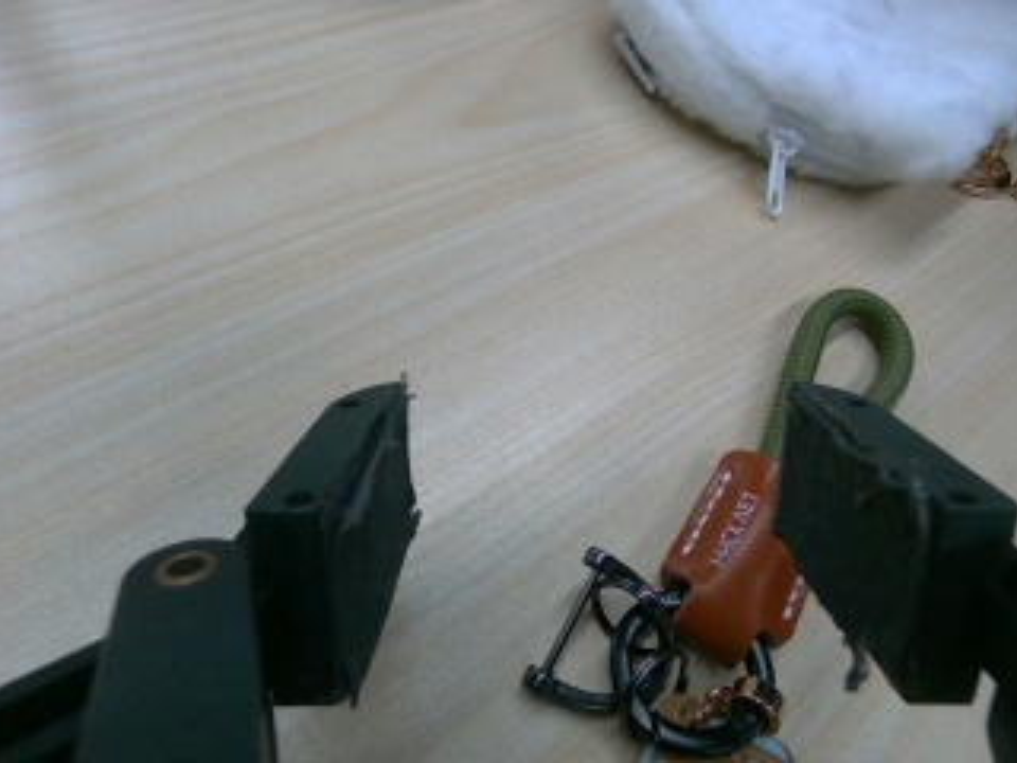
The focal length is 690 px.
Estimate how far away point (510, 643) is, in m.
0.115
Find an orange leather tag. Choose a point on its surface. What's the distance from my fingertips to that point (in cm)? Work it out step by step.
Where the fingertips would meet: at (599, 427), depth: about 11.4 cm
Orange leather tag: at (729, 564), depth: about 12.0 cm
Forward = object depth - fingertip depth = 12.0 - 11.4 = 0.6 cm
Right of the fingertips: about 2.3 cm
Down from the fingertips: about 2.4 cm
Distance = sqrt(forward^2 + right^2 + down^2) = sqrt(0.6^2 + 2.3^2 + 2.4^2) = 3.4 cm
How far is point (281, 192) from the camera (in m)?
0.161
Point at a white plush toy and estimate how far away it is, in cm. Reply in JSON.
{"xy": [866, 87], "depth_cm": 18.6}
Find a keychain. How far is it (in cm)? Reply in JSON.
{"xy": [726, 608], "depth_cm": 11.6}
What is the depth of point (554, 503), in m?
0.131
